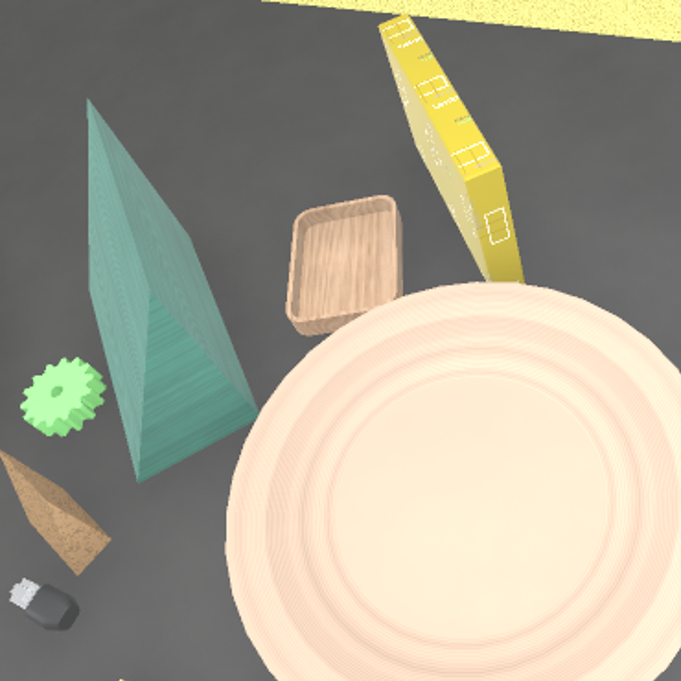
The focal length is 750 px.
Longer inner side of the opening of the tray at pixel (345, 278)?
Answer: 8 centimeters
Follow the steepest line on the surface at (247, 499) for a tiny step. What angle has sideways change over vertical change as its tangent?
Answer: 66 degrees
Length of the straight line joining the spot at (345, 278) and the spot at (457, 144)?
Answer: 12 centimeters
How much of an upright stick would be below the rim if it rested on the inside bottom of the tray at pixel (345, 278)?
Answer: 1 centimeter
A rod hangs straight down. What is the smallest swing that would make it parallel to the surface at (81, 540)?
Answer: 0 degrees
